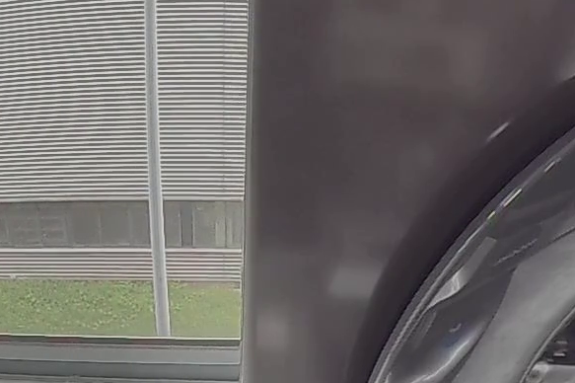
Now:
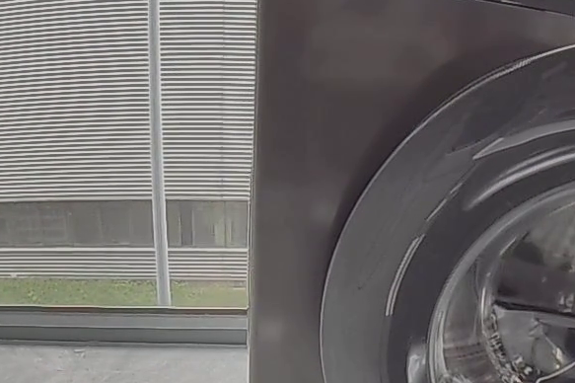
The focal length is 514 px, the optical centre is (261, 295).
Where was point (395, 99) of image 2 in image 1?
[471, 124]
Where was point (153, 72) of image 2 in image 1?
[150, 72]
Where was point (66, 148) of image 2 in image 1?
[39, 160]
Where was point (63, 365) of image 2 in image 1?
out of view
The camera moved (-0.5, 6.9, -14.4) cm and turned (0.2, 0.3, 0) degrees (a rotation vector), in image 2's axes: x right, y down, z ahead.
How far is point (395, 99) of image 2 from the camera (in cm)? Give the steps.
Same point in image 1: (471, 124)
Lens distortion: too large to triangulate
Depth: about 36.3 cm
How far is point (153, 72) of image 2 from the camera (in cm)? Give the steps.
Same point in image 1: (150, 72)
Lens distortion: too large to triangulate
Depth: about 104.3 cm
